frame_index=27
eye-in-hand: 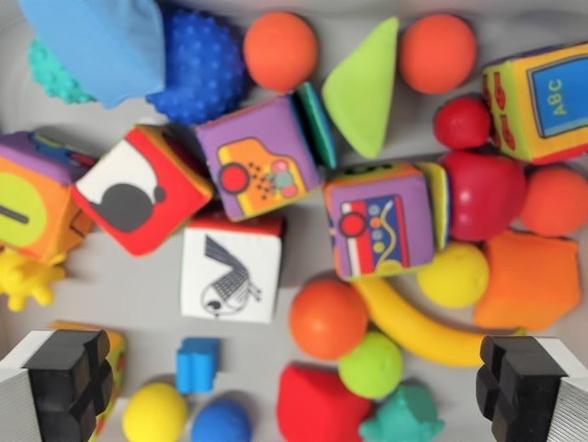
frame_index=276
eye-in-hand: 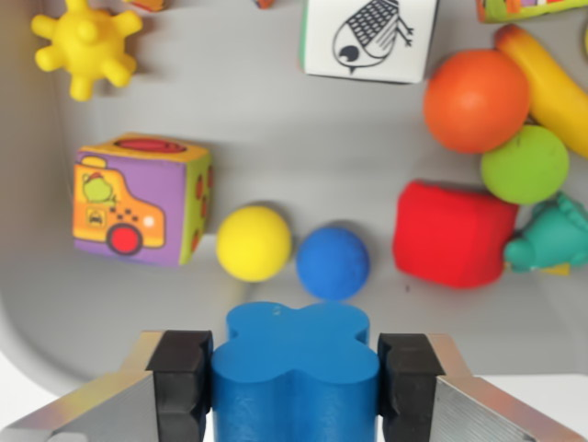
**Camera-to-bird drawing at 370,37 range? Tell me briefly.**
Somewhere near 29.1 cm.

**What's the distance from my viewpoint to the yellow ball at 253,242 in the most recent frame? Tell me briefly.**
Roughly 35.5 cm from the viewpoint.

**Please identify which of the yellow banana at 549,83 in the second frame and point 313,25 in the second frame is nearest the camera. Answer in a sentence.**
Point 313,25 in the second frame is closer to the camera.

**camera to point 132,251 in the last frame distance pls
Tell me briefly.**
Estimated at 33.2 cm.

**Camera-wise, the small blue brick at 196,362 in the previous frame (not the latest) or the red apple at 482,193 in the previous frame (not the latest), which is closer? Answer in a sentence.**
The nearer one is the red apple.

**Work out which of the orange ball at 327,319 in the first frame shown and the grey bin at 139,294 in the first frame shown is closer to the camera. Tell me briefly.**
Should be the orange ball.

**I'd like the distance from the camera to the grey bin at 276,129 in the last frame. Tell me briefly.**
About 38.6 cm from the camera.

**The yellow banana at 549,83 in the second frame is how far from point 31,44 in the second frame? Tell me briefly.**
About 38.0 cm, straight-line.

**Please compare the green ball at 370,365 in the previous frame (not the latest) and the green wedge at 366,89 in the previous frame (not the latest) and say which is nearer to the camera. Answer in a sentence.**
It's the green wedge.

